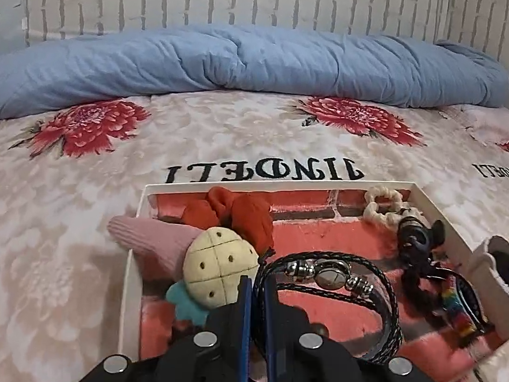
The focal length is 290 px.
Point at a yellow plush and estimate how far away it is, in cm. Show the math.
Position in the image: (219, 256)
Edges: (193, 298), (241, 237)
Size in pixels = sqrt((241 - 193)^2 + (298 - 237)^2) = 78 px
Actual size: about 5.6 cm
Distance = focal length * actual size / size in pixels = 290 * 5.6 / 78 = 20.8 cm
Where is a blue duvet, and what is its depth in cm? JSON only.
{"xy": [406, 73], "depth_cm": 67.8}
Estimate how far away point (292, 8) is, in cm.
88.9
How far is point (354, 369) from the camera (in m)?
0.062
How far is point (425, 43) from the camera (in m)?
0.746
